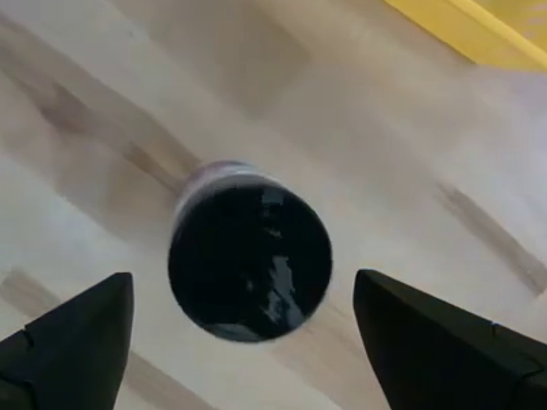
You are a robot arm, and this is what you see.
> Which horizontal direction in the frame leads the black-lidded jar to the yellow bin seen at column 528, row 23?
right
> In comparison to the black-lidded jar, how is the yellow bin seen at column 528, row 23 placed relative to the camera: closer or farther?
farther
> In the wrist camera image, which vertical direction is the black-lidded jar from the yellow bin seen at column 528, row 23? Reply with down or up.
down
